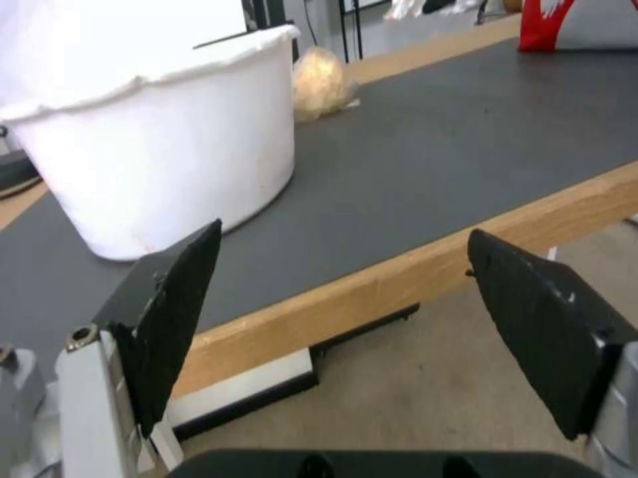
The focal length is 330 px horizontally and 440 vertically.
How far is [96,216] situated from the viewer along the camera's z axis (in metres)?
0.220

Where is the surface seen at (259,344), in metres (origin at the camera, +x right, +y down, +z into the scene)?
(-0.035, 0.044, 0.186)

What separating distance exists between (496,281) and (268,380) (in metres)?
1.110

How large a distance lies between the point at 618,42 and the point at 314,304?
46.1 cm

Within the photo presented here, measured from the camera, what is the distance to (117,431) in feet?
0.198

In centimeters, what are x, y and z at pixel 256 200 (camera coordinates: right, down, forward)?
(-4.8, -2.4, 24.6)

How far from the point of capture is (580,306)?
0.266 feet

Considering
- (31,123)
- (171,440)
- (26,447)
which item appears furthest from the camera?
(171,440)

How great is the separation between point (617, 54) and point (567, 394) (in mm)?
467

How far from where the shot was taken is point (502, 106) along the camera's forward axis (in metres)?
0.340

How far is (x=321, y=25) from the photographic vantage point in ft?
9.907

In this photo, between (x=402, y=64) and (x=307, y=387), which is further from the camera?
(x=307, y=387)

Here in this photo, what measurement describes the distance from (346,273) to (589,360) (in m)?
0.127

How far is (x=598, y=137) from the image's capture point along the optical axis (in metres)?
0.251

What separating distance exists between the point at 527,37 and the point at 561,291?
20.78 inches

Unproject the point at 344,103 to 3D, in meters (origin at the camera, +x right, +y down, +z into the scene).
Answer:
(0.033, -0.141, 0.441)

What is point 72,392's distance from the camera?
6.5 centimetres

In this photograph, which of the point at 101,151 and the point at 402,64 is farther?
the point at 402,64

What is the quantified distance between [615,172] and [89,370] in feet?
0.966

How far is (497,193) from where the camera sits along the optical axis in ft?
0.732

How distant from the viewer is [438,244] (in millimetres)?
198

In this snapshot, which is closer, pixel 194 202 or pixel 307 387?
pixel 194 202

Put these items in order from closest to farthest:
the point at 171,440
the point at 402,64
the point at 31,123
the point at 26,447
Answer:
1. the point at 26,447
2. the point at 31,123
3. the point at 402,64
4. the point at 171,440
